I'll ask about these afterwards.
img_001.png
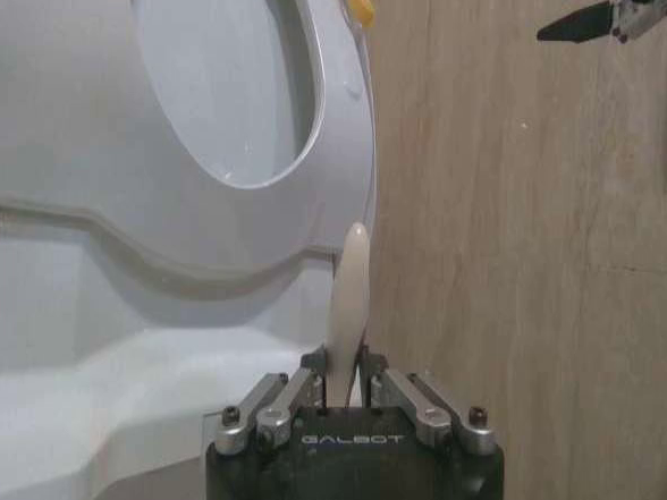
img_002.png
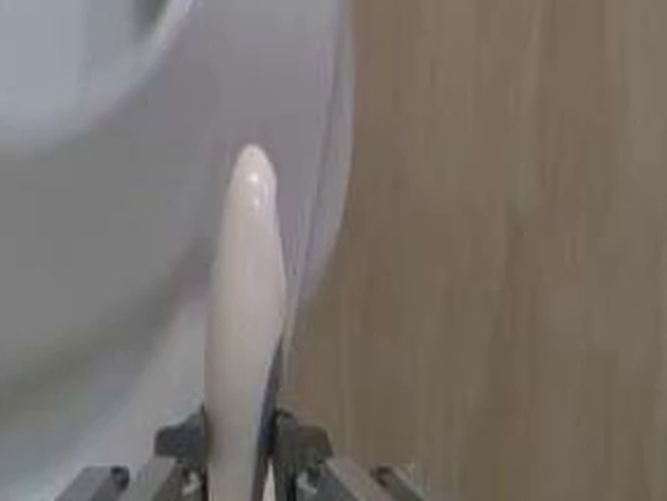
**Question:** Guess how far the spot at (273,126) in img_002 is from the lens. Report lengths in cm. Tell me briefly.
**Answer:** Estimated at 33.3 centimetres.

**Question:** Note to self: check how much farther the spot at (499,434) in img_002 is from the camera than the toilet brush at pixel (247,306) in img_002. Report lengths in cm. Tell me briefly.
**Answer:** The spot at (499,434) in img_002 is farther by 48.1 centimetres.

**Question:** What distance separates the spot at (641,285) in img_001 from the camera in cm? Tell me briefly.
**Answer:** Roughly 52.2 centimetres from the viewpoint.

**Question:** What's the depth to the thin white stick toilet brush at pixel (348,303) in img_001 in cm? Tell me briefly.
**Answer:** About 18.9 centimetres from the camera.

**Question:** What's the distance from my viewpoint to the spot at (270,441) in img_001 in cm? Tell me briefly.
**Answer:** Around 11.7 centimetres.

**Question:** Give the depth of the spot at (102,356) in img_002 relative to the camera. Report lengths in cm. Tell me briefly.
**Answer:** 28.7 centimetres, roughly.

